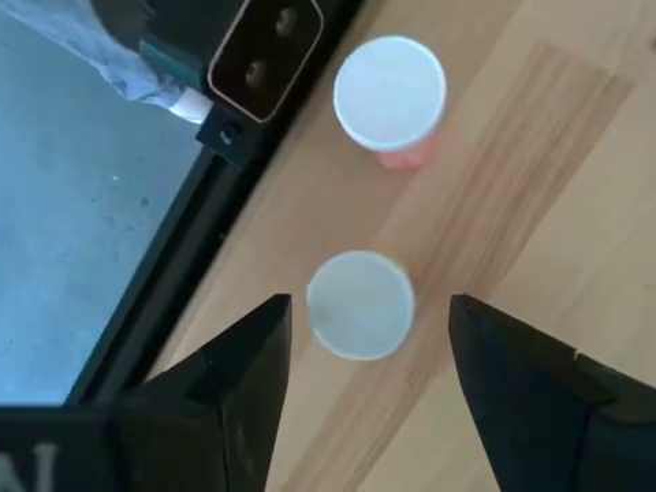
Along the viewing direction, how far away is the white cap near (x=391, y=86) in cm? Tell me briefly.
The white cap near (x=391, y=86) has a depth from the camera of 10.2 cm.

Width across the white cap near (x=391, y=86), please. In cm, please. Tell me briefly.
A grasp on the white cap near (x=391, y=86) requires a jaw opening of about 2.6 cm.

